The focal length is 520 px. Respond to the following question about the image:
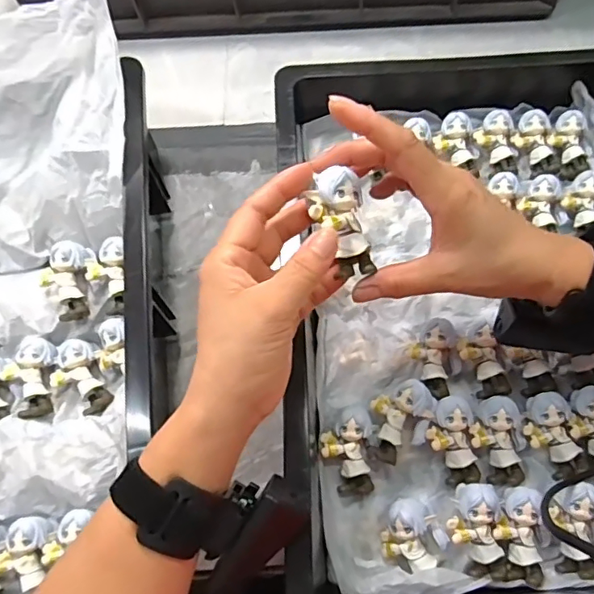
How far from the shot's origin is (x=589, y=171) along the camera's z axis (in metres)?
0.415

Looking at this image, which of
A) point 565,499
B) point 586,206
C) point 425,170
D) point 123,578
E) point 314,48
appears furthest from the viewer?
point 314,48

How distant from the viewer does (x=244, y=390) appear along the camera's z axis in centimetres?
25.3

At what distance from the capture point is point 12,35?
16.02 inches

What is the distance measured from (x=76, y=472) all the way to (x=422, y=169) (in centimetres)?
31.2

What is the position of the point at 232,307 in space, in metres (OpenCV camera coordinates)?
(-0.029, 0.006, 0.256)

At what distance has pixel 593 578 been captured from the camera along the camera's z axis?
0.300m

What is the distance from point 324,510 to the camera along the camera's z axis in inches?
13.74

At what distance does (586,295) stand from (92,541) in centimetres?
28.9

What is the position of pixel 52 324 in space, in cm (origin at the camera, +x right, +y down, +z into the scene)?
(-18.8, 2.4, 43.4)

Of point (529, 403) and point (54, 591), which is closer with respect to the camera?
point (54, 591)

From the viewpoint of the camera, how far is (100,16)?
16.40 inches

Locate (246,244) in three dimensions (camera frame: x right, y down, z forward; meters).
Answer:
(-0.025, -0.026, 0.282)

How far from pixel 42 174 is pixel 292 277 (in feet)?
0.842

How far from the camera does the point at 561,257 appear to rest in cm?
28.5

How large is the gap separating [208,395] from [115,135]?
0.246 m

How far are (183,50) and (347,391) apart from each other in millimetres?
420

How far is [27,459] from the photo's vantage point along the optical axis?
37.8 centimetres

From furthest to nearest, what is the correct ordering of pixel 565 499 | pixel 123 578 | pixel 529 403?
pixel 529 403, pixel 565 499, pixel 123 578

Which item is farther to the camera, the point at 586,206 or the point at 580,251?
the point at 586,206

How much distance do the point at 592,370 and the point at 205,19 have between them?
1.683 ft

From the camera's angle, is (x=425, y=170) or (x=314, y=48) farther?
(x=314, y=48)

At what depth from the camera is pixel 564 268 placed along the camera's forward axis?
0.926 ft
